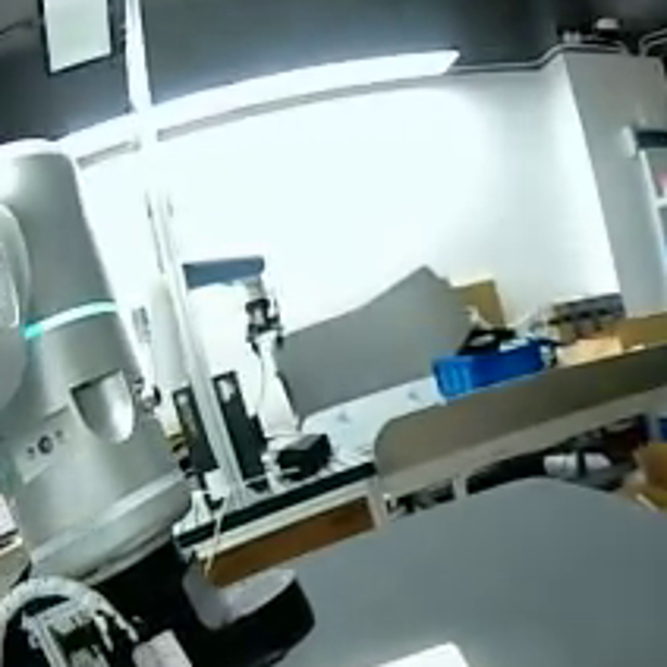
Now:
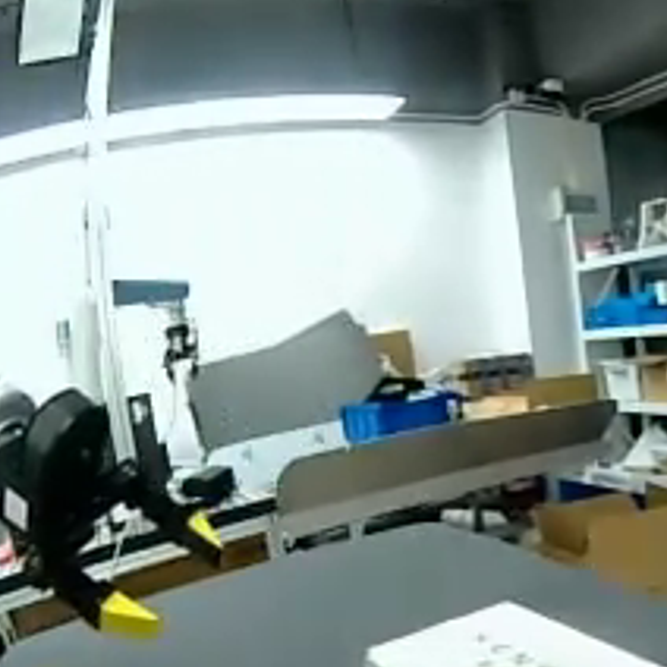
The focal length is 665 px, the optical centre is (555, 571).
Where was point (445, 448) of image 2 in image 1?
[540, 397]
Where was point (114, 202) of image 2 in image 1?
[175, 188]
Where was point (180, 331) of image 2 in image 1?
[261, 305]
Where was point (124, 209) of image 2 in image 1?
[186, 192]
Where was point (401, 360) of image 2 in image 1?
[489, 310]
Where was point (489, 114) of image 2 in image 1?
[547, 58]
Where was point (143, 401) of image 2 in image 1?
[229, 378]
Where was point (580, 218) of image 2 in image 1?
[654, 154]
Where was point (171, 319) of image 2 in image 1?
[249, 294]
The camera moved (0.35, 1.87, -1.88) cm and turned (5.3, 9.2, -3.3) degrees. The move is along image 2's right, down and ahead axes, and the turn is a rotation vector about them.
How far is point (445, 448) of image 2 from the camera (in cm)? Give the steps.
In image 1: (540, 397)
Lens distortion: small
With the camera's turn undone = (540, 397) rotated by (-5.3, -9.2, 3.3) degrees = (442, 456)
Parallax in y = 456 − 448 = 8 px, too small to triangulate
Depth by eye ≈ 217.3 cm
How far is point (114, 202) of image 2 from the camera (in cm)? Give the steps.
In image 1: (175, 188)
Lens distortion: too large to triangulate
Depth by eye ≈ 245.0 cm
